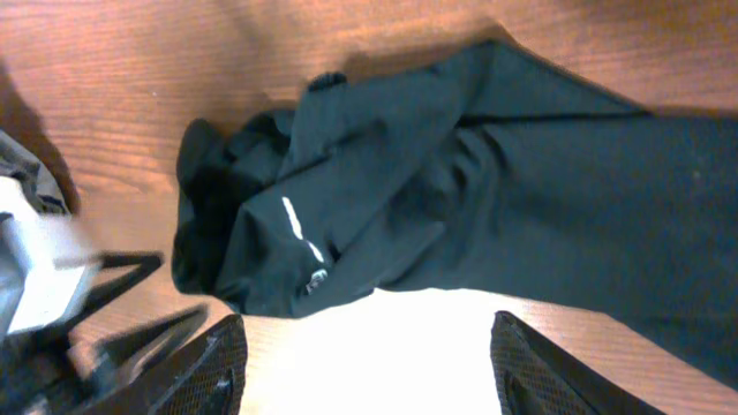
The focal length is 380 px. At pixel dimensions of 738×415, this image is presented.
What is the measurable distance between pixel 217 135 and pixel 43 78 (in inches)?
10.26

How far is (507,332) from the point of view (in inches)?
3.29

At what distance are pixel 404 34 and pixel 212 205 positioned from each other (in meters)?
0.212

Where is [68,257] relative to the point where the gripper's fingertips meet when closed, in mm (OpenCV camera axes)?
(-146, -9, 87)

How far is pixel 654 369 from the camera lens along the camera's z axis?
0.812 feet

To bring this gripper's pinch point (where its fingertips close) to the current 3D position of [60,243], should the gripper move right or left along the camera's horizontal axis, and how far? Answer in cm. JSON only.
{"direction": "left", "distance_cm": 15.0}

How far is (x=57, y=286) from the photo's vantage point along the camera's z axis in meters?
0.186

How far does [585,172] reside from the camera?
9.76 inches

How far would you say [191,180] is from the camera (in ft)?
1.075

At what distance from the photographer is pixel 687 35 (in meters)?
0.221

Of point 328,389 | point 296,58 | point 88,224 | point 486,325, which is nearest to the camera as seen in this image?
point 486,325

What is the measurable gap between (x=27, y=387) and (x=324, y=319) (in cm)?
19.6

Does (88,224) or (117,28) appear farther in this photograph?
(88,224)

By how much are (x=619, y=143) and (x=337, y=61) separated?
0.210 metres

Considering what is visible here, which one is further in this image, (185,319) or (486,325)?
(486,325)

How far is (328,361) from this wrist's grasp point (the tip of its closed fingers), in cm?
26.4

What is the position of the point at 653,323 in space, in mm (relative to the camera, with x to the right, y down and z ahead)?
(189, 77, 244)

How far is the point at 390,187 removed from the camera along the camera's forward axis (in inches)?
10.81

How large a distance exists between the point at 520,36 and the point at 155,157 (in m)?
0.348

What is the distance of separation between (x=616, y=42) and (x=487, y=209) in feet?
0.434

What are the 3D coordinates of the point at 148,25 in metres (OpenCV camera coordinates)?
(-0.211, -0.175, 0.360)

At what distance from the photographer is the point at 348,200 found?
0.925 ft

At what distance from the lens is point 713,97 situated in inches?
8.69

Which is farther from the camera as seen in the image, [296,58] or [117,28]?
[117,28]

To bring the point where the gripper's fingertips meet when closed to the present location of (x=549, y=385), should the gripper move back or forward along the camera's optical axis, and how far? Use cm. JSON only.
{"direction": "back", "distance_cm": 3.1}

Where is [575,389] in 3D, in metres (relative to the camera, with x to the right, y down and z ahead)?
(0.034, 0.030, 0.060)

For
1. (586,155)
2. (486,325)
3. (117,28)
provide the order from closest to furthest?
(586,155) → (486,325) → (117,28)
